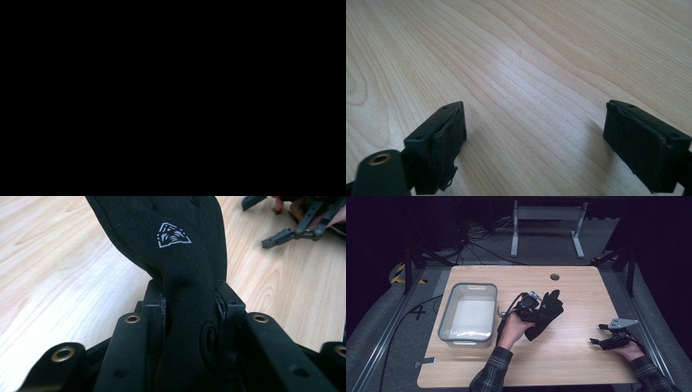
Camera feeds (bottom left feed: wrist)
Q: The small white logo at (173, 235): how wide?
A: 15 mm
Q: I need the actual distance from the glove at (180, 257) to the small white logo at (173, 235), not the on-screen one.
[a] 14 mm
[b] 65 mm
[c] 30 mm
A: a
